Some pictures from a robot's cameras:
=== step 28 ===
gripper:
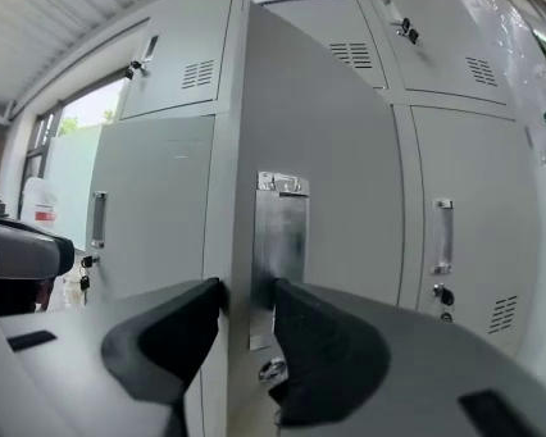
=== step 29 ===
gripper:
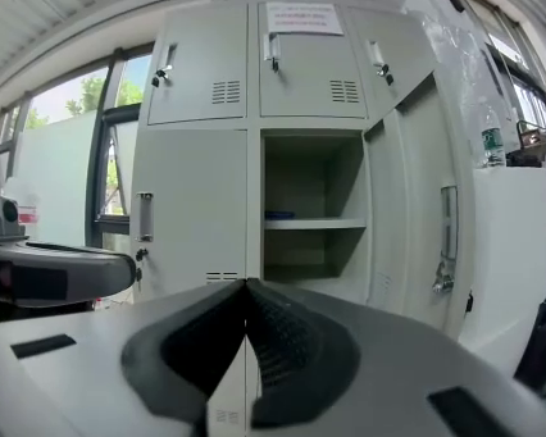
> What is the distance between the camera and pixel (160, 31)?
364 millimetres
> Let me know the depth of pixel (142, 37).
929 millimetres
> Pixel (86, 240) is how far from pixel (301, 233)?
1469 millimetres
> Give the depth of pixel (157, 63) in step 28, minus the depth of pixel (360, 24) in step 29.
-73 millimetres
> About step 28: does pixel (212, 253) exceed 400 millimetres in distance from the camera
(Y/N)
N
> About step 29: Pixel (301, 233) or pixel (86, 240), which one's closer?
pixel (301, 233)
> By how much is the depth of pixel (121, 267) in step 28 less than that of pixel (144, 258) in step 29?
82 millimetres
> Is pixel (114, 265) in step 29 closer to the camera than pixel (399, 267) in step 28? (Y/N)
Y
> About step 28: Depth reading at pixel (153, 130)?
286 millimetres
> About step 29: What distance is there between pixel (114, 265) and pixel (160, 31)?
700 millimetres
